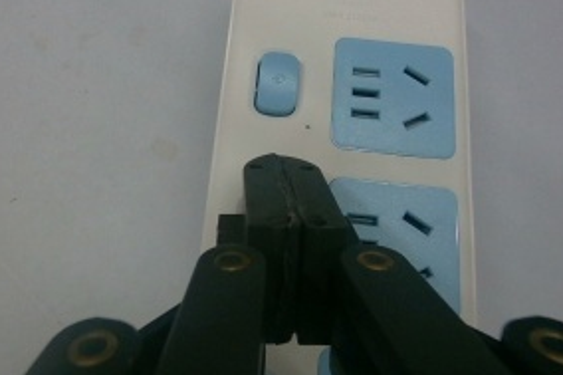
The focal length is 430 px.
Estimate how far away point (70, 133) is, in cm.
14.9
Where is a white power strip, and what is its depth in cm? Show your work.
Pixel: (345, 129)
Opposite edges: (220, 110), (468, 141)
Size in the image = sqrt((468 - 220)**2 + (141 - 110)**2) = 250 px
Actual size ~ 6.8 cm
Distance from the camera = focal length * actual size / size in the image = 430 * 6.8 / 250 = 11.7 cm
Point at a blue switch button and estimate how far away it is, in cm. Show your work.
Pixel: (276, 82)
Opposite edges: (275, 116), (279, 52)
Size in the image = sqrt((279 - 275)**2 + (116 - 52)**2) = 64 px
Actual size ~ 1.9 cm
Distance from the camera = focal length * actual size / size in the image = 430 * 1.9 / 64 = 12.8 cm
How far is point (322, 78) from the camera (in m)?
0.12
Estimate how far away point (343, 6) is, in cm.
12.9
